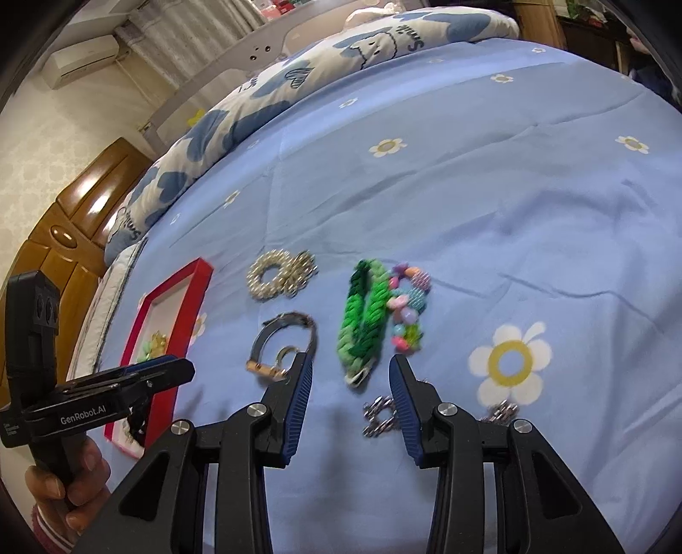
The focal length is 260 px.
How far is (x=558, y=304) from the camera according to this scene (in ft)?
0.375

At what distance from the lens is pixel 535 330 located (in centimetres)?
11.6

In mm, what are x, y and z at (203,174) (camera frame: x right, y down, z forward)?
(-526, -433, 788)

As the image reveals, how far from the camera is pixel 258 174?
1.535ft

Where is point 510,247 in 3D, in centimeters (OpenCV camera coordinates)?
(11.3, -3.1, 15.4)

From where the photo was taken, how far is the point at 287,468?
0.142m

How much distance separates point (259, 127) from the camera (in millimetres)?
707

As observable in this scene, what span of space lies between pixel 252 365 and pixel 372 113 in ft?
1.464

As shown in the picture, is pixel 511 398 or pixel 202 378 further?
pixel 202 378

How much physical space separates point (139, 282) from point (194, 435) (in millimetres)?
721

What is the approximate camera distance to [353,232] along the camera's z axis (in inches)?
9.51

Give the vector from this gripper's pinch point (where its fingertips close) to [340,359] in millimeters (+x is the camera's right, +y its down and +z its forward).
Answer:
(-5, 9, 45)

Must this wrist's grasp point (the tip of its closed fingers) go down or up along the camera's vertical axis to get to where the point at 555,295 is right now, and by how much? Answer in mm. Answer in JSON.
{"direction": "up", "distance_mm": 35}

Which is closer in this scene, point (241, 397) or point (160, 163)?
point (241, 397)

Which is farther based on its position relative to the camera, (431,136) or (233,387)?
(431,136)

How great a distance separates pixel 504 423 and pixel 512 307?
0.066 metres

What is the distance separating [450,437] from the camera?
66mm

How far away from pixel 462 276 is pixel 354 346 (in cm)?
8.4

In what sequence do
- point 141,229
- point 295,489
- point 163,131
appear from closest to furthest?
1. point 295,489
2. point 141,229
3. point 163,131

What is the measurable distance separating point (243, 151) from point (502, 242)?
0.775 m

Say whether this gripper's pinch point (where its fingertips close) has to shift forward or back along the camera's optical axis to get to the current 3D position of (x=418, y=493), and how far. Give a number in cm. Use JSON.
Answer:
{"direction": "back", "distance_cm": 2.7}

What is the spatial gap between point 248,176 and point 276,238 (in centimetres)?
29.8

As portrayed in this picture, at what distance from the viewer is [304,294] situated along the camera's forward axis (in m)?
0.226

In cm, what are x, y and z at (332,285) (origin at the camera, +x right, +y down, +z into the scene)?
(-1.1, -0.6, 21.6)

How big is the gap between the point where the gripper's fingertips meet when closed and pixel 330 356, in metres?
0.052

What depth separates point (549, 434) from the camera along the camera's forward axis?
8.4 centimetres

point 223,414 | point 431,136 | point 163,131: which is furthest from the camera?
point 163,131
